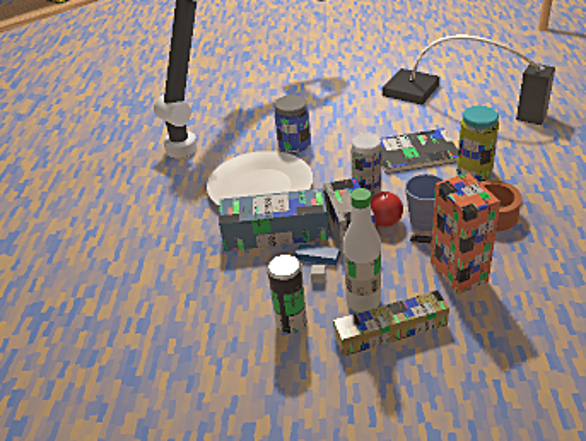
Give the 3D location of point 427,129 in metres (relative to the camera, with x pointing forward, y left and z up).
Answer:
(1.528, -0.322, 0.219)

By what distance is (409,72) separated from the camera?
5.560 ft

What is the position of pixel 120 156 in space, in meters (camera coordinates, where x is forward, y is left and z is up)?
(1.539, 0.392, 0.147)

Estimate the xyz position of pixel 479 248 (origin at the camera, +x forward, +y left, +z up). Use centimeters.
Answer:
(105.9, -31.0, -4.7)

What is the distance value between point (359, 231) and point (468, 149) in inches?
16.83

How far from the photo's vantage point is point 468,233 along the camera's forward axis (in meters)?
1.025

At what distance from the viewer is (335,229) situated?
4.016ft

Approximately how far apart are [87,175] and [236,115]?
1.253ft

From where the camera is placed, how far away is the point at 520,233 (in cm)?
121.7

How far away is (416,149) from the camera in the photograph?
1.440 metres

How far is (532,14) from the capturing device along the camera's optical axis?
1.995 m

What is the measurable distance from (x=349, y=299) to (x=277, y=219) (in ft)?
0.706

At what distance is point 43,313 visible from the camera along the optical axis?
117.3cm

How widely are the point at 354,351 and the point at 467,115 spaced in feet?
1.809

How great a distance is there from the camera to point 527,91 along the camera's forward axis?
4.817 feet

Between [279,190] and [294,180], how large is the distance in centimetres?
4.4

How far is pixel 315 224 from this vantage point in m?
1.226
